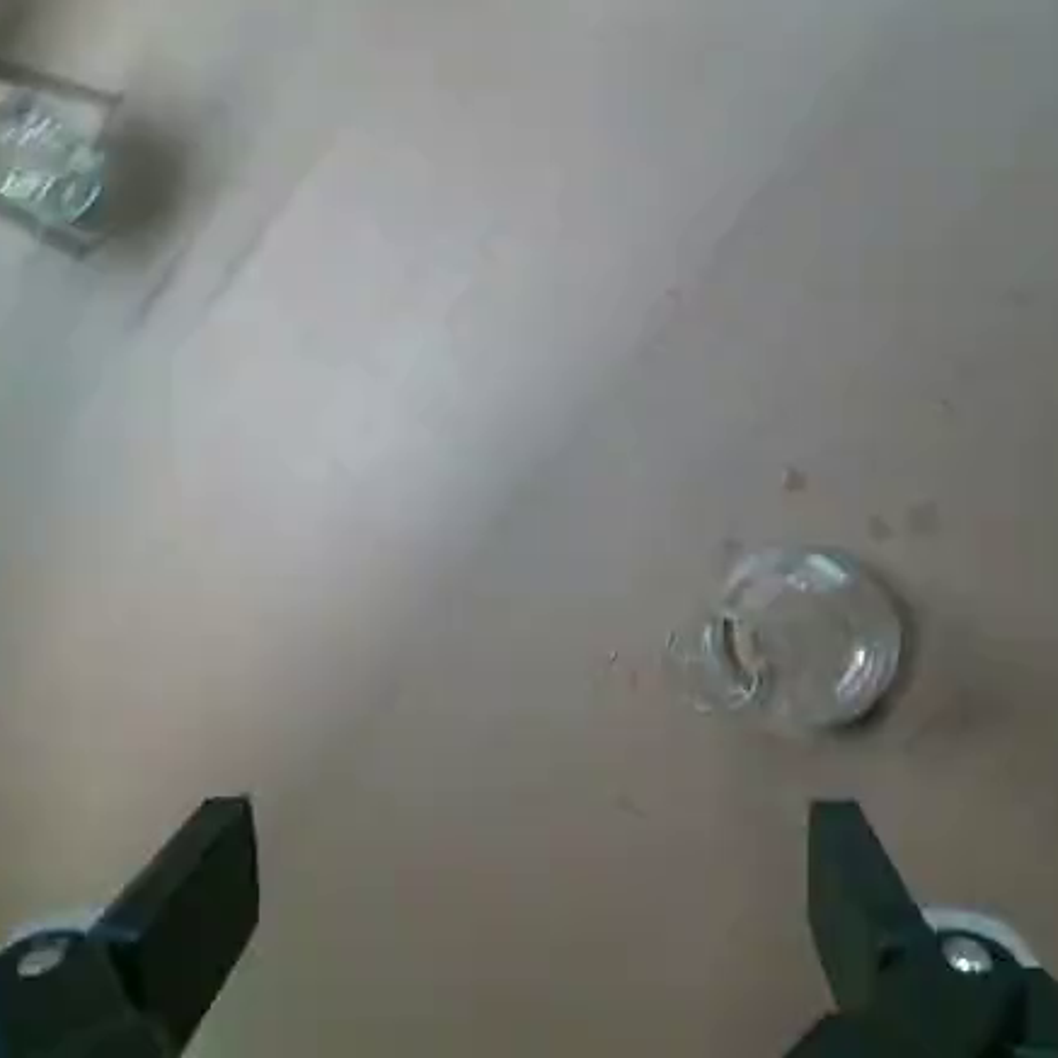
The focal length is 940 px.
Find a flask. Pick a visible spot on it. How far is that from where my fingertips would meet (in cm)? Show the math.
Where the fingertips would meet: at (540, 809), depth ≈ 15.6 cm
Flask: at (795, 635), depth ≈ 44.6 cm
Ahead = object depth - fingertip depth = 44.6 - 15.6 = 29.0 cm
Right of the fingertips ≈ 10.5 cm
Down from the fingertips ≈ 1.9 cm
Total distance = √(ahead² + right² + down²) = √(29.0² + 10.5² + 1.9²) = 30.9 cm
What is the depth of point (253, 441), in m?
0.59
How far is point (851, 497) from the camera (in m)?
0.44
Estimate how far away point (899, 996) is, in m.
0.09
